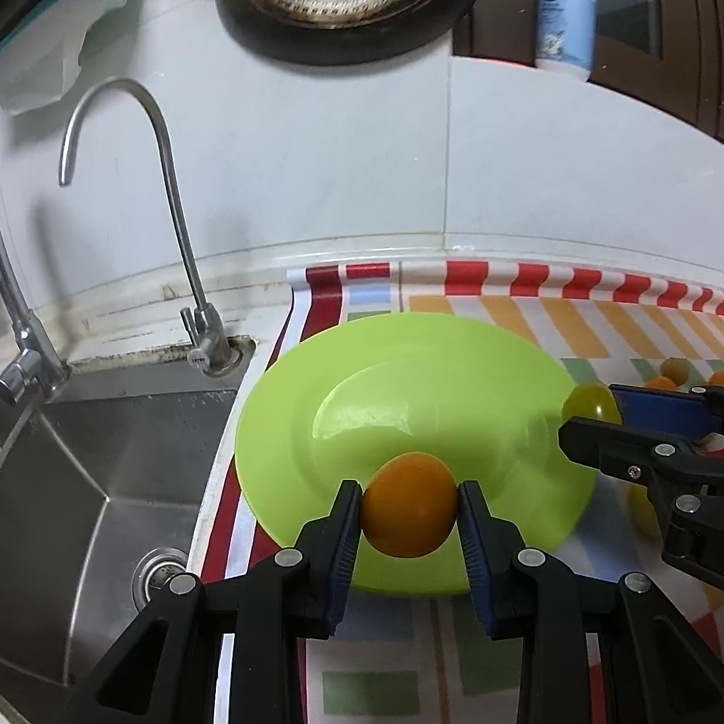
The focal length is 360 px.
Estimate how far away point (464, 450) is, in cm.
21.1
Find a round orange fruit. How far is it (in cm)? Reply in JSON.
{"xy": [410, 506], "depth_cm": 10.5}
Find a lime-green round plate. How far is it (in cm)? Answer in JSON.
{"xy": [413, 380], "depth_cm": 25.5}
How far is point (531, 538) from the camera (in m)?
0.156
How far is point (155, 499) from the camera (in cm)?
39.3
